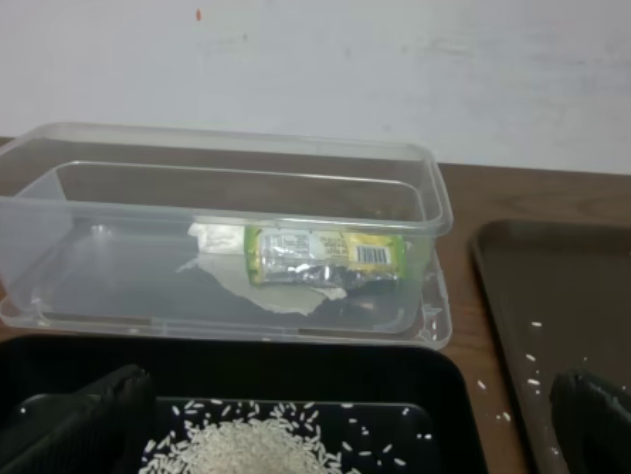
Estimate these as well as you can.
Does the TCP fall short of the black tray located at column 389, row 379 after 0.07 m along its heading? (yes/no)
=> yes
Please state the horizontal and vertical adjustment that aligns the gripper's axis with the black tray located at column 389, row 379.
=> Go 22 mm to the right and 130 mm down.
